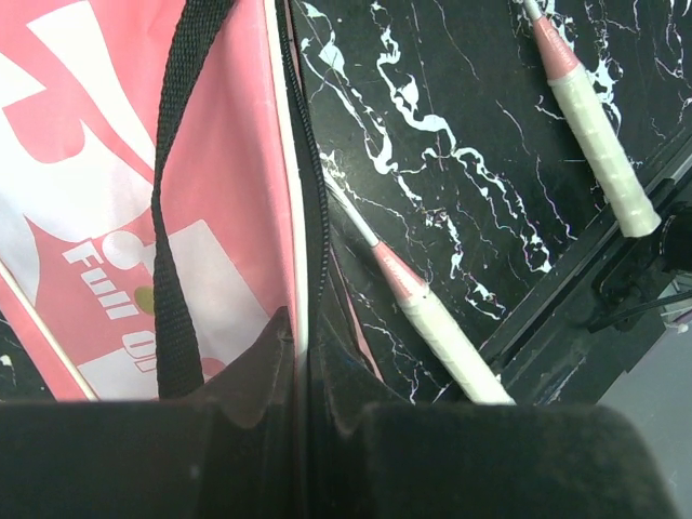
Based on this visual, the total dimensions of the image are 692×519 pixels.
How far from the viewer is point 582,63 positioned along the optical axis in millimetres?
391

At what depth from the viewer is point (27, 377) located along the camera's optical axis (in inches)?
10.12

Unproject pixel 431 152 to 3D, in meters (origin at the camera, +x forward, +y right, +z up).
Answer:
(0.346, 0.061, 0.077)

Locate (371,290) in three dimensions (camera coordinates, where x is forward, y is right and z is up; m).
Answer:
(0.346, 0.018, -0.023)

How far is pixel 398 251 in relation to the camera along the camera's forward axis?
0.349 metres

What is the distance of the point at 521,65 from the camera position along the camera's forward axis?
14.41 inches

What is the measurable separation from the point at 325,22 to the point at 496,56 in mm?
137

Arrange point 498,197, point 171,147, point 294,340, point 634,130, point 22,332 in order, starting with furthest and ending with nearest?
point 634,130, point 498,197, point 22,332, point 171,147, point 294,340

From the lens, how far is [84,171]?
0.231 metres

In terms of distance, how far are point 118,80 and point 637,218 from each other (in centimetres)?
41.1

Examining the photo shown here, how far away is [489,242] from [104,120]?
28.8 cm

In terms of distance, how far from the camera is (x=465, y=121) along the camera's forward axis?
1.161ft

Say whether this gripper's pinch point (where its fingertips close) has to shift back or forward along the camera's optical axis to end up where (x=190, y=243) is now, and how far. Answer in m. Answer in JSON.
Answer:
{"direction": "forward", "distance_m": 0.052}

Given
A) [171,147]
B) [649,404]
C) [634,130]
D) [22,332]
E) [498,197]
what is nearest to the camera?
[171,147]

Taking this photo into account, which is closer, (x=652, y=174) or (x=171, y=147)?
(x=171, y=147)

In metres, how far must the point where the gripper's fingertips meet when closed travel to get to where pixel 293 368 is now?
0.048

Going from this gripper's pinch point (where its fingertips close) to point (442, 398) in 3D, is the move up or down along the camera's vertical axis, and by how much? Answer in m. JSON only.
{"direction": "down", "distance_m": 0.096}

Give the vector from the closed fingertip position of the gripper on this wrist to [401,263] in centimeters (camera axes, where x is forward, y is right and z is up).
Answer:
(18.4, 5.3, 1.6)

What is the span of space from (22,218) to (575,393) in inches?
18.65

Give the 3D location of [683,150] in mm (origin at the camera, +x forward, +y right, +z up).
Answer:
(463, 315, 102)

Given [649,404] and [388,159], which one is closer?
[388,159]

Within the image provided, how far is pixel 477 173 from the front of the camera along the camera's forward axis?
1.203 ft

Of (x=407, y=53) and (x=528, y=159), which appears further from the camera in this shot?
(x=528, y=159)

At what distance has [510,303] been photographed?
0.406 metres

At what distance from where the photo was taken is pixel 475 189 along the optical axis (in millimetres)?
369

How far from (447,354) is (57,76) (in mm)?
294
